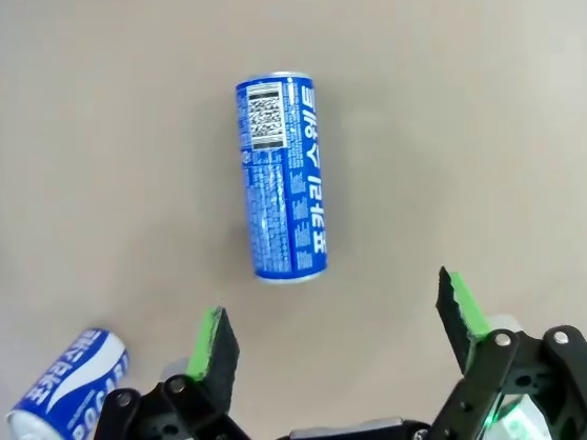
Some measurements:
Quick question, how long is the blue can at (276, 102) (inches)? about 5.3 inches
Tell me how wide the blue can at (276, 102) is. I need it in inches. about 2.0 inches
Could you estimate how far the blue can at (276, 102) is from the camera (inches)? about 9.2 inches
